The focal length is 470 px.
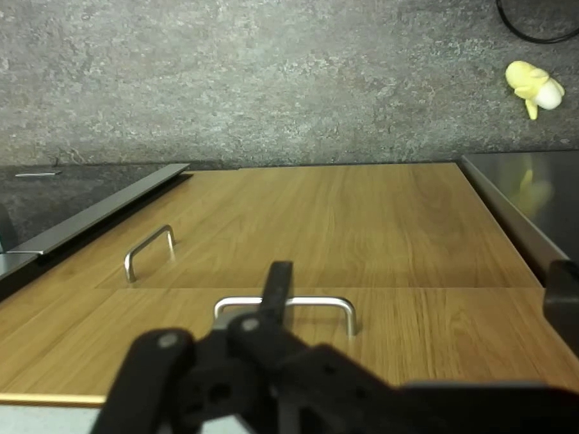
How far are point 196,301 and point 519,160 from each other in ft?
2.008

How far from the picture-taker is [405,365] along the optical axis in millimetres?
304

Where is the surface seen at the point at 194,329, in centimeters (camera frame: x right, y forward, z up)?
(-7.3, 37.3, -8.8)

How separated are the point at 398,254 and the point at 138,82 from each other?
0.797 m

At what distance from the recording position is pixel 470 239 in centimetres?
53.5

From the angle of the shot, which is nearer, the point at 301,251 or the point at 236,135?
the point at 301,251

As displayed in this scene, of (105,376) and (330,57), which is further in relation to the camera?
(330,57)

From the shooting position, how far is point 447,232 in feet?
1.846

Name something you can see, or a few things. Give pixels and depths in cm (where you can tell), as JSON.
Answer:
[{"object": "door handle", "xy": [146, 242]}, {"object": "white counter", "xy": [6, 425], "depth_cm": 28.4}, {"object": "big wooden door", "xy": [351, 223], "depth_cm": 61.7}, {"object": "drawer", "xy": [428, 333], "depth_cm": 33.5}, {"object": "shiny handle", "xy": [319, 301], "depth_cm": 33.8}]

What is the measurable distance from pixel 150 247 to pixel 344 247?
0.238 meters

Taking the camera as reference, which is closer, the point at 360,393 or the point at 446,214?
the point at 360,393

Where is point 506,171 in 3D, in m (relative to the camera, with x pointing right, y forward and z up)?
(0.339, 0.711, 0.071)

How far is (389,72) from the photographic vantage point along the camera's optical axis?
96.4cm

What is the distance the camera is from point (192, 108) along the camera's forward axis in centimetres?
106.8

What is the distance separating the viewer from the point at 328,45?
97.1cm

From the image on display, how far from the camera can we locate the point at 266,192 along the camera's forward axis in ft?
2.593

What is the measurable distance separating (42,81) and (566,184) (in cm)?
109.5

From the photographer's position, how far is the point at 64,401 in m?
0.304
